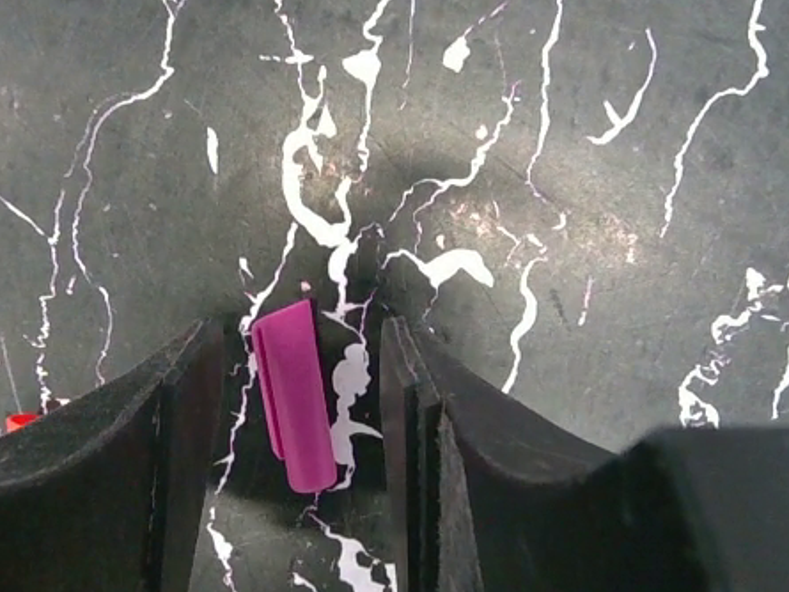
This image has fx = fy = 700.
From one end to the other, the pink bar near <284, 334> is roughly 1.6in.
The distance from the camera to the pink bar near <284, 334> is 6.0in.
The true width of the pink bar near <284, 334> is 0.5in.
